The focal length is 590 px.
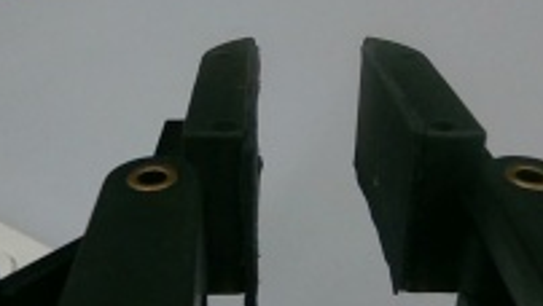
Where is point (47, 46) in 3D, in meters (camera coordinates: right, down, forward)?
(-0.127, -0.060, 0.327)

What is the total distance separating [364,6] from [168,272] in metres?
0.301

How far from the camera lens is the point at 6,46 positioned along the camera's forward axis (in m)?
0.327

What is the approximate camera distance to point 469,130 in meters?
0.081

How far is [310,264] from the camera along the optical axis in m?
0.248

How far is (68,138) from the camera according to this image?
0.955ft

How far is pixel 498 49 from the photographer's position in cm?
31.5

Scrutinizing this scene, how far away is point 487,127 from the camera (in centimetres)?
28.5

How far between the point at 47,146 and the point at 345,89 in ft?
0.502

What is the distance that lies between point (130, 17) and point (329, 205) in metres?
0.168

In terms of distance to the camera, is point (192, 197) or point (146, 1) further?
point (146, 1)

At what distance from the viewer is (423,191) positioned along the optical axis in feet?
0.275

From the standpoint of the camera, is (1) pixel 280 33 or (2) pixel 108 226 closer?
(2) pixel 108 226

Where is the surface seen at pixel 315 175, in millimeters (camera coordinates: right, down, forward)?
(21, 10, 273)

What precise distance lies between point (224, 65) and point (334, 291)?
160 millimetres

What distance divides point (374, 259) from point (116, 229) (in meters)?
0.193

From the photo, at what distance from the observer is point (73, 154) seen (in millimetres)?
285

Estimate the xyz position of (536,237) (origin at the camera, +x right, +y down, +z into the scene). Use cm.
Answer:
(3.0, 1.0, 6.7)

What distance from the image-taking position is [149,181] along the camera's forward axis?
0.080m

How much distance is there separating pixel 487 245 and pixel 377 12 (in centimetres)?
27.8

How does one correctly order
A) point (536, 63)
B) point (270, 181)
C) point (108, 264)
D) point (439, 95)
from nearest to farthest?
1. point (108, 264)
2. point (439, 95)
3. point (270, 181)
4. point (536, 63)

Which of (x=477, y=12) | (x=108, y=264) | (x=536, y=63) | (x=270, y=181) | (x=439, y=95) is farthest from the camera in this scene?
(x=477, y=12)

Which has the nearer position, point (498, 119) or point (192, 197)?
point (192, 197)
